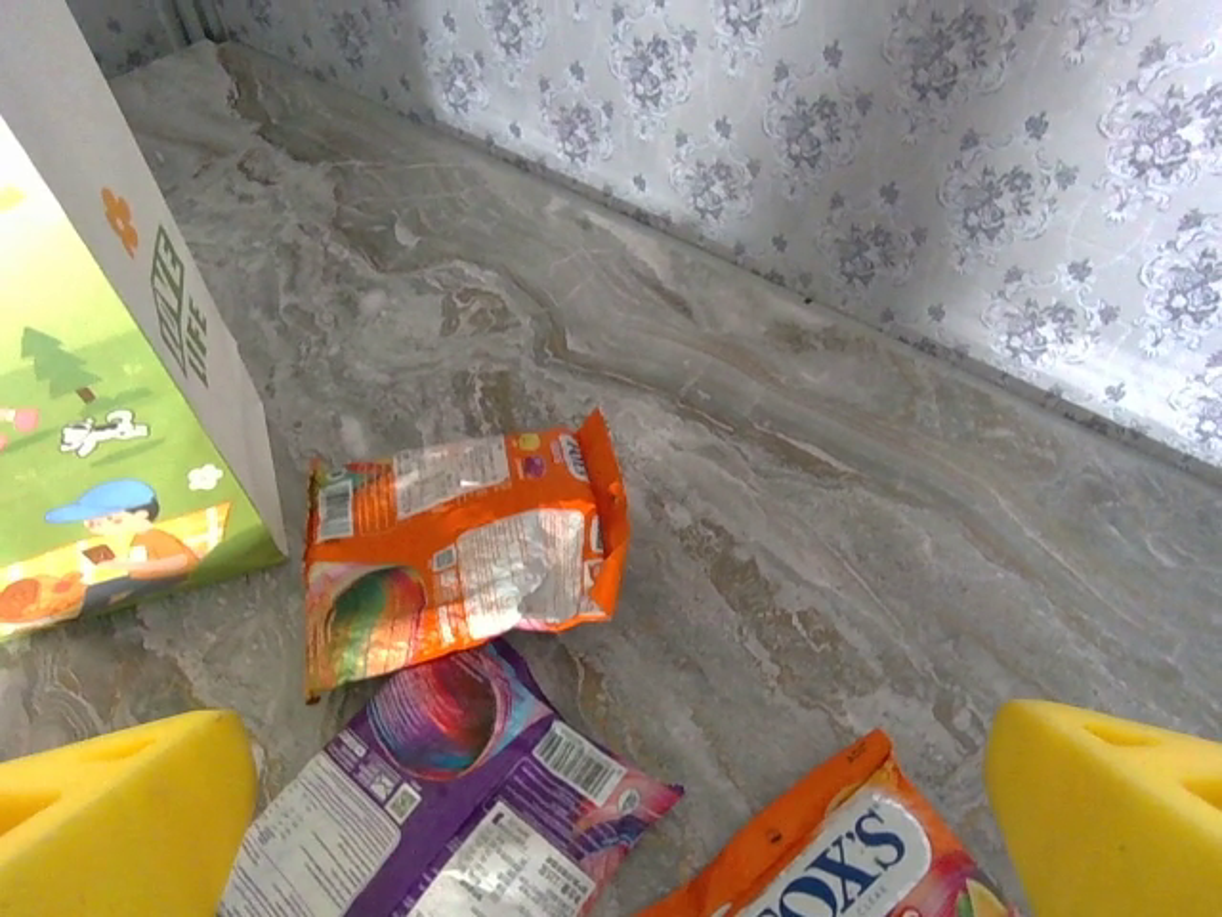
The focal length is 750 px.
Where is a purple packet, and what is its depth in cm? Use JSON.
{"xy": [438, 793], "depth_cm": 28.6}
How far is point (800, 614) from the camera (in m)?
0.37
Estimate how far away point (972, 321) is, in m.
0.48
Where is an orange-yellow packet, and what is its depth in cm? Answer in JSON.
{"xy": [860, 853], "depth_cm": 28.4}
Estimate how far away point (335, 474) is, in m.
0.39
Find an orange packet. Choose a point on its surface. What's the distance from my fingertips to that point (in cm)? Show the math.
Where the fingertips would meet: pixel (622, 741), depth ~ 9.3 cm
Orange packet: pixel (461, 554), depth ~ 33.5 cm
Ahead = object depth - fingertip depth = 33.5 - 9.3 = 24.2 cm
Right of the fingertips ~ -6.9 cm
Down from the fingertips ~ 0.7 cm
Distance = sqrt(ahead**2 + right**2 + down**2) = sqrt(24.2**2 + (-6.9)**2 + 0.7**2) = 25.2 cm
